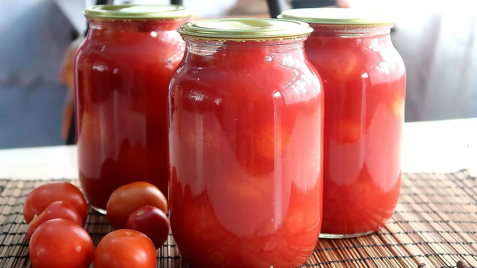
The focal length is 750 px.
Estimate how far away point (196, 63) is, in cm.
50.4
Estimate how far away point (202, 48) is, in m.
0.498
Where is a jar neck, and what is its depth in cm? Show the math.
Pixel: (245, 48)
Opposite edges: (186, 48), (303, 48)
Size in the image = 303 - 186 = 117 px
Actual size ≈ 7.7 cm
Distance from the camera = focal length * actual size / size in the image = 750 * 7.7 / 117 = 49.4 cm
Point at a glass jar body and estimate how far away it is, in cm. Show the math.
Pixel: (359, 125)
Opposite edges: (357, 28), (361, 234)
Size in the image = sqrt((361 - 357)^2 + (234 - 28)^2) = 206 px
Actual size ≈ 15.1 cm
Distance from the camera = focal length * actual size / size in the image = 750 * 15.1 / 206 = 55.0 cm
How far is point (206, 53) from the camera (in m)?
0.497
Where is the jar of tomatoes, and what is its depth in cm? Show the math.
Pixel: (245, 144)
Opposite edges: (245, 18), (245, 266)
Size in the image = 266 - 18 = 248 px
Actual size ≈ 16.6 cm
Distance from the camera = focal length * actual size / size in the image = 750 * 16.6 / 248 = 50.2 cm
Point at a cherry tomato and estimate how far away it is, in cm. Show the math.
Pixel: (54, 196)
Opposite edges: (24, 201), (84, 198)
Size in the image = sqrt((84 - 24)^2 + (201 - 198)^2) = 60 px
Actual size ≈ 4.6 cm
Distance from the camera = focal length * actual size / size in the image = 750 * 4.6 / 60 = 57.5 cm
